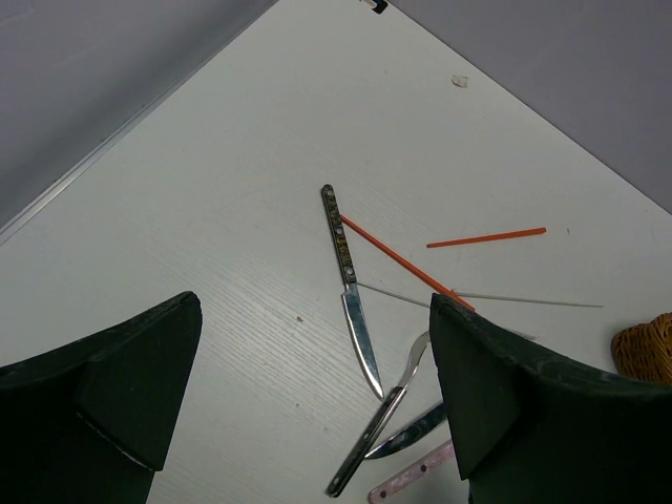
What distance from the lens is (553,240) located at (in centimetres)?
55.4

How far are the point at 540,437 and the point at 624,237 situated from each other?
2.193 feet

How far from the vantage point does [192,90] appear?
46.0 cm

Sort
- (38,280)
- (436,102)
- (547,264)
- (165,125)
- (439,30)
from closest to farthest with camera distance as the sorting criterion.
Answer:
1. (38,280)
2. (165,125)
3. (547,264)
4. (436,102)
5. (439,30)

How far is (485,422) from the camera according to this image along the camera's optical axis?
0.312 feet

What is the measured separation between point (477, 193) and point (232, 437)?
16.16 inches

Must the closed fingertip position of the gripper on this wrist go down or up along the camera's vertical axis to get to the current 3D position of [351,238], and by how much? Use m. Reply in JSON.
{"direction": "up", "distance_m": 0.036}

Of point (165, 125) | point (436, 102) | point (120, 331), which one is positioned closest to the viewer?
point (120, 331)

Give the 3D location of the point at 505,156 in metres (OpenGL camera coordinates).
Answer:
(0.252, 0.141, -0.582)

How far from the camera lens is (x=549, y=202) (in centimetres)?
57.7

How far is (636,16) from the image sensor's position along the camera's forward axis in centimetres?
49.8

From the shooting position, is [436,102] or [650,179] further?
[650,179]

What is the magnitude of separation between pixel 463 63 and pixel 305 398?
1.786 ft

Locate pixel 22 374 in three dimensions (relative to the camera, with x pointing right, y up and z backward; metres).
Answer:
(-0.056, -0.022, -0.075)

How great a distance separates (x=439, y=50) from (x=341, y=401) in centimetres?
52.8

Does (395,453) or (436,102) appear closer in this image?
(395,453)

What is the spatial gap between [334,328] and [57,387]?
349 mm

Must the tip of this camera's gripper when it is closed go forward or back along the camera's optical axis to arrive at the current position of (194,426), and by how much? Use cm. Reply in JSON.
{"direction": "forward", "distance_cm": 19.6}

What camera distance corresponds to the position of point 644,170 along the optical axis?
0.636 m

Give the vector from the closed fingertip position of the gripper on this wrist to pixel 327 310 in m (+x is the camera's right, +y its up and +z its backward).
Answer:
(0.004, -0.038, -0.268)

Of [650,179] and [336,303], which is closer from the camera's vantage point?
[336,303]

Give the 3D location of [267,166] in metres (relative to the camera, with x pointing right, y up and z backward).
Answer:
(-0.067, 0.099, -0.455)

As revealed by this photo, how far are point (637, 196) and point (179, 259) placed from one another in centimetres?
69.1

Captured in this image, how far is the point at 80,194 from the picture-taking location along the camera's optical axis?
0.383m

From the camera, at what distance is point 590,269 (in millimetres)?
557

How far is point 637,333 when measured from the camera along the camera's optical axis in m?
0.499

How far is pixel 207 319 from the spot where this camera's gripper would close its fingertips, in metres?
0.256
